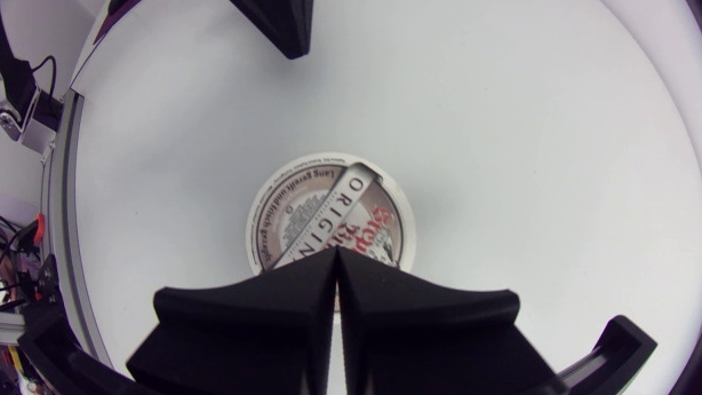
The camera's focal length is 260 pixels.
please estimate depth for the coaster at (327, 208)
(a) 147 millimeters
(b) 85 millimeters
(a)
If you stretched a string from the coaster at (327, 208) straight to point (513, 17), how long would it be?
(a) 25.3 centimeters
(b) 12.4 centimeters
(a)
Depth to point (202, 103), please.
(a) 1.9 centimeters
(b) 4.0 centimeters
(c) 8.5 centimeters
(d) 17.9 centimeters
(d)
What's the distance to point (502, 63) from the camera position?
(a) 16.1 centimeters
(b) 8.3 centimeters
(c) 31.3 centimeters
(a)
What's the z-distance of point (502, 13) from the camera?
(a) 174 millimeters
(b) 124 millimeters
(a)
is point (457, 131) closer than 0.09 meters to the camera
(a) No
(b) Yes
(a)
